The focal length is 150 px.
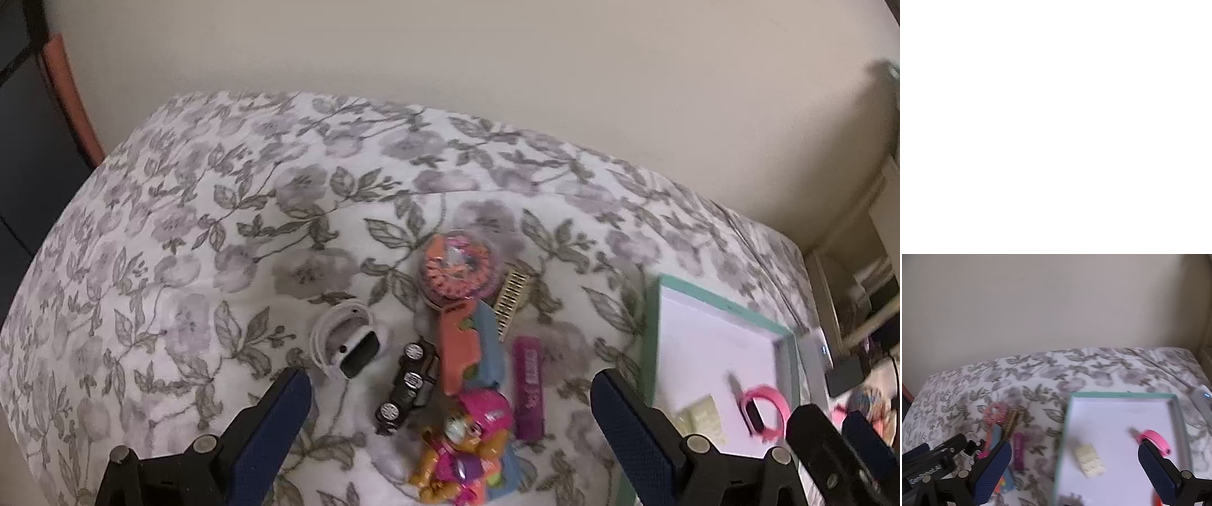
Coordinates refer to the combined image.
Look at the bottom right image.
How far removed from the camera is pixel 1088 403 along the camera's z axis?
32.2 centimetres

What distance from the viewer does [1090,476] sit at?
0.178m

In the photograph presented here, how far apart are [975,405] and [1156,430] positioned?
1.521ft

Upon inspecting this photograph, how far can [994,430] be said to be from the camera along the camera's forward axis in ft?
0.929

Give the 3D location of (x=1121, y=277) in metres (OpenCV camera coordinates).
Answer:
(0.164, -0.289, 0.324)

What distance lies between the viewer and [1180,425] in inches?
8.51

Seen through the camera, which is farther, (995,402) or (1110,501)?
(995,402)

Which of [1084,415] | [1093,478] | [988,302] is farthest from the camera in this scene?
[988,302]

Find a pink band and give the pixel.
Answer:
(1157, 440)

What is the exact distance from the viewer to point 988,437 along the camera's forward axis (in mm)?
280

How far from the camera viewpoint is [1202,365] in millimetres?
370

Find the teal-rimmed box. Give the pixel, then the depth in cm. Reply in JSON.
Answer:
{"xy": [1182, 420], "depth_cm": 21.5}

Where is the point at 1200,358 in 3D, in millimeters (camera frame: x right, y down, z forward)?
(531, -103, 383)

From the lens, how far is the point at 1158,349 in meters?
0.406

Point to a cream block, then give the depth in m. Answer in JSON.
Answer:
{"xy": [1091, 460], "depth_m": 0.194}

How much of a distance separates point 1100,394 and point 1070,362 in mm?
161

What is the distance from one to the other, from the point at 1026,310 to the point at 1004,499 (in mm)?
490

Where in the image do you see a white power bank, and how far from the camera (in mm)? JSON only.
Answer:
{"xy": [1205, 400], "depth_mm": 218}

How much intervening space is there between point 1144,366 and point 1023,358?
0.375m

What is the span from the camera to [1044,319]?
1.482ft

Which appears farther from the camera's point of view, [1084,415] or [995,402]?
[995,402]
